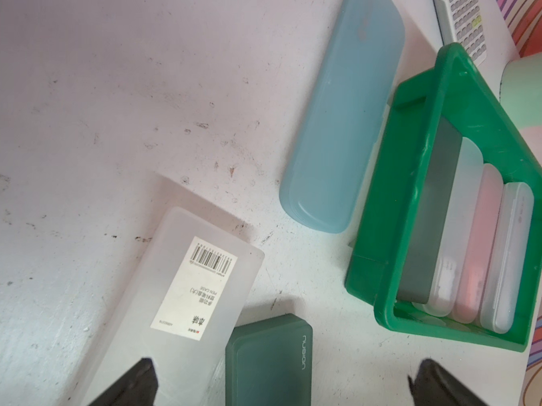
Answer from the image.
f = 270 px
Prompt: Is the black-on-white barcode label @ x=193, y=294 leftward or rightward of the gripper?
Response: left

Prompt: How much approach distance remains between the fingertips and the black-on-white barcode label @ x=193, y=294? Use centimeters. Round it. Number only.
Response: 7

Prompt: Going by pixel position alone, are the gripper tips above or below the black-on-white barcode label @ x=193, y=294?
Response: below

